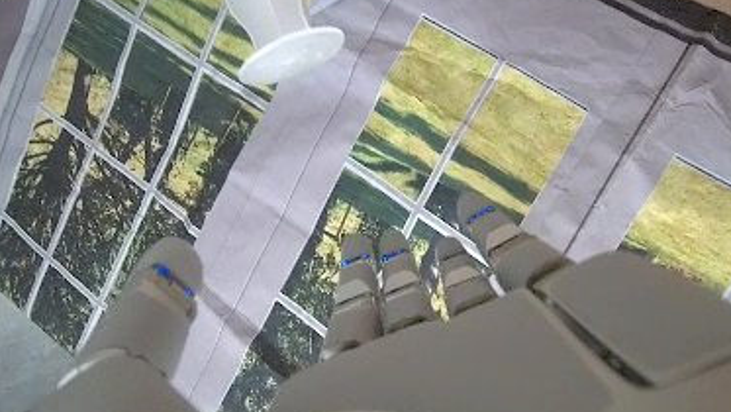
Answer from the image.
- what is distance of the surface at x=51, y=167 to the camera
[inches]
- The camera is 30.3 in from the surface at x=51, y=167.
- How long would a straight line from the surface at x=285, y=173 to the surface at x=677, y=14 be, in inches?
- Close to 19.6 in.
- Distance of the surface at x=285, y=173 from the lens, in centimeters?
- Estimated at 61.3 cm.
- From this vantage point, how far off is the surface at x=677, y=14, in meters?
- 0.468 m or so.
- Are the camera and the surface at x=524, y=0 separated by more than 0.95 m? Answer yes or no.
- no
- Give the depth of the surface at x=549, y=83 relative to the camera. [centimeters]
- The camera is 50.4 cm from the surface at x=549, y=83.
